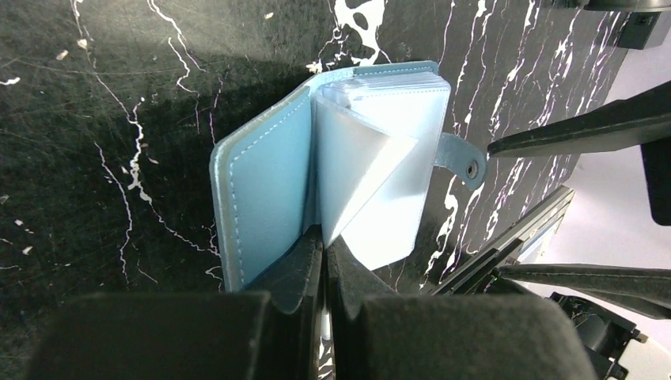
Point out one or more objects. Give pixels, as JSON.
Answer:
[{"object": "clear sleeve", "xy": [355, 157]}]

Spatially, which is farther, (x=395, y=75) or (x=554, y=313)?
(x=395, y=75)

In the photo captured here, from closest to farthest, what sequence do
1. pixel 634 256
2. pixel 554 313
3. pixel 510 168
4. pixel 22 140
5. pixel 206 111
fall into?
pixel 554 313 < pixel 22 140 < pixel 206 111 < pixel 510 168 < pixel 634 256

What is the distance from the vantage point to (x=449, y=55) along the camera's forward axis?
18.8cm

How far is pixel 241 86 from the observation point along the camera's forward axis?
0.116 metres

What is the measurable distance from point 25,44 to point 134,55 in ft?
0.073

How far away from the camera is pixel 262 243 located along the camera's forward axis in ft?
0.333

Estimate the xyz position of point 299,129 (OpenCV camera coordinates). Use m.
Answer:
(-0.010, -0.021, 0.112)

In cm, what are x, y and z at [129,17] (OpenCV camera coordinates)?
(-5.2, -4.6, 8.8)

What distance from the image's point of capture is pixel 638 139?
0.427 feet

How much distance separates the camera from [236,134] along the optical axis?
0.090 meters

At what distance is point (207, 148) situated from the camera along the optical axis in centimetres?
11.8

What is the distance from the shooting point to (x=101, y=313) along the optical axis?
0.032 meters

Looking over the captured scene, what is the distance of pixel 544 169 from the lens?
1.388 ft

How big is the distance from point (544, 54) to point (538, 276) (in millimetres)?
220

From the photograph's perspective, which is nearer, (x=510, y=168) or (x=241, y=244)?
(x=241, y=244)

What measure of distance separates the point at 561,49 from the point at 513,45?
0.097 metres

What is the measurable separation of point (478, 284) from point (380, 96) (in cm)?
35.3
